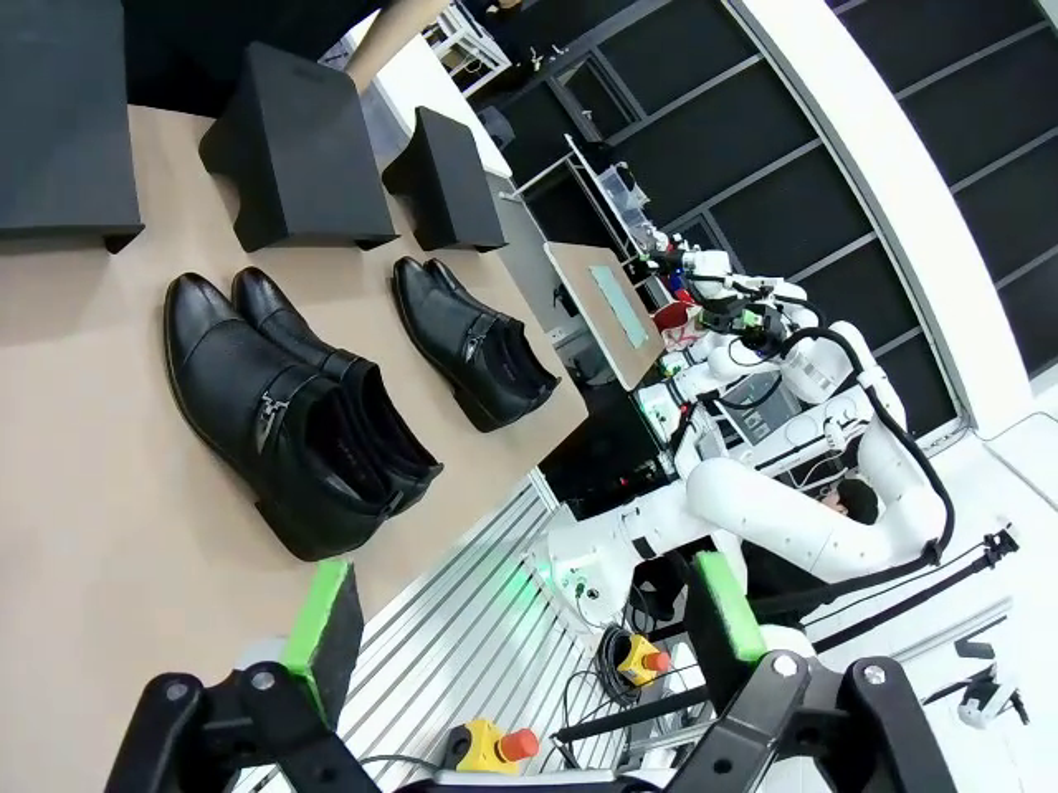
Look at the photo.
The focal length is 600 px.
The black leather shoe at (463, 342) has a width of 0.103 m.
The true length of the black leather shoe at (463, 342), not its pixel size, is 0.267 m.
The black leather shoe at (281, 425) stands 0.096 m high.
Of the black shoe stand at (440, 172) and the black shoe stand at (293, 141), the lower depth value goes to the black shoe stand at (293, 141).
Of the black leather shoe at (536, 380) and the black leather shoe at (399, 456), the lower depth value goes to the black leather shoe at (399, 456).
